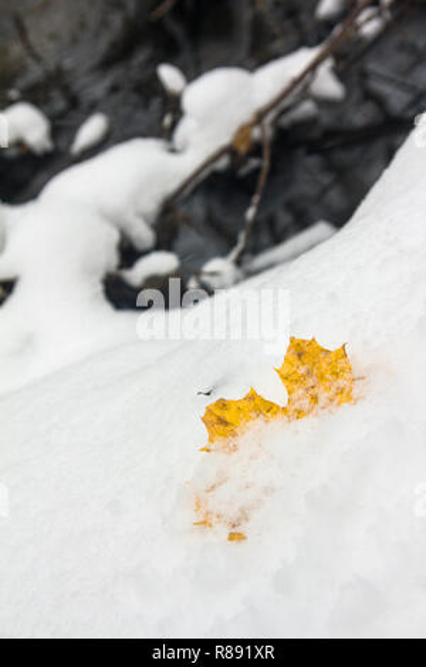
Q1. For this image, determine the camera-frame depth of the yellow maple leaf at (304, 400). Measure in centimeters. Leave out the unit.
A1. 35.9

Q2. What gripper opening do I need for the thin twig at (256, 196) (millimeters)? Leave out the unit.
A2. 9

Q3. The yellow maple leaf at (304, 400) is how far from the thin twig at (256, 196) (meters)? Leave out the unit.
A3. 0.369

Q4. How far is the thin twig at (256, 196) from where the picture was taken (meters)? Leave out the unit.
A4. 0.681

